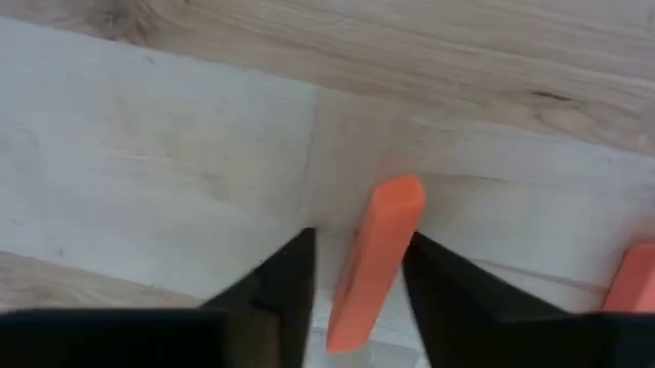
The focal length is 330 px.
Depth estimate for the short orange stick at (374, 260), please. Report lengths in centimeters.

Roughly 9 cm.

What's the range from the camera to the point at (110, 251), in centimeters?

Roughly 12 cm.

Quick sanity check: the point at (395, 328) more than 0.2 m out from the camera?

No.

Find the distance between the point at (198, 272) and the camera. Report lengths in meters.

Roughly 0.12 m.

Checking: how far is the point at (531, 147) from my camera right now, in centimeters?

Roughly 9 cm.

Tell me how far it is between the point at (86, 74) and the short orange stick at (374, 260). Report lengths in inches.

Roughly 4 in.

